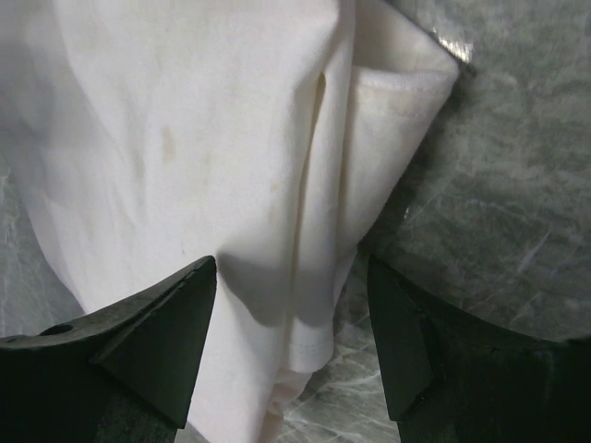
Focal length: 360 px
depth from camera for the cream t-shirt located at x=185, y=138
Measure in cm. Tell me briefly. Roughly 15 cm.
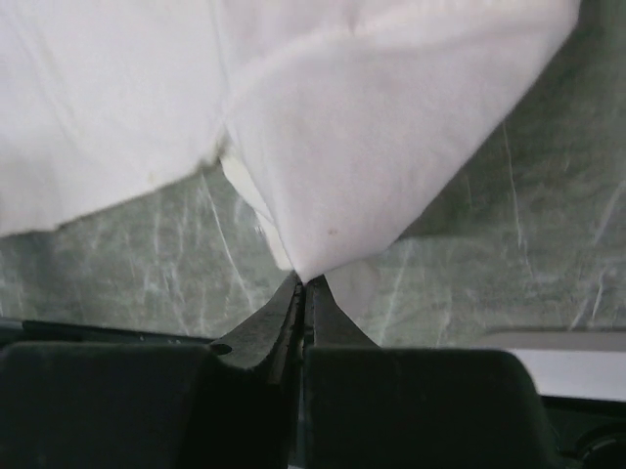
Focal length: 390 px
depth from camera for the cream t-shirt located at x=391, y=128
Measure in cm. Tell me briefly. Roughly 18 cm.
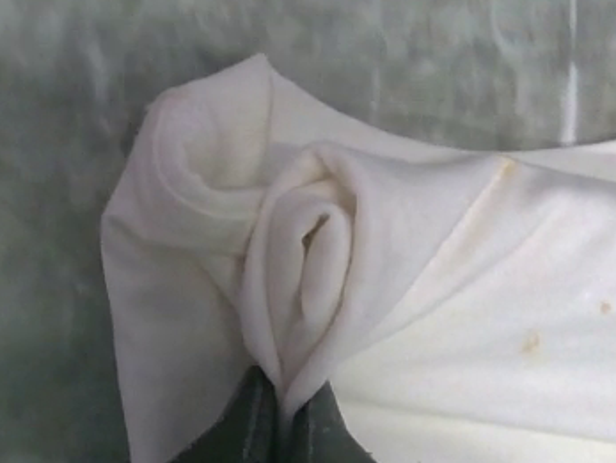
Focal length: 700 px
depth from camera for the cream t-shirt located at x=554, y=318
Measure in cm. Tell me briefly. Roughly 18 cm.
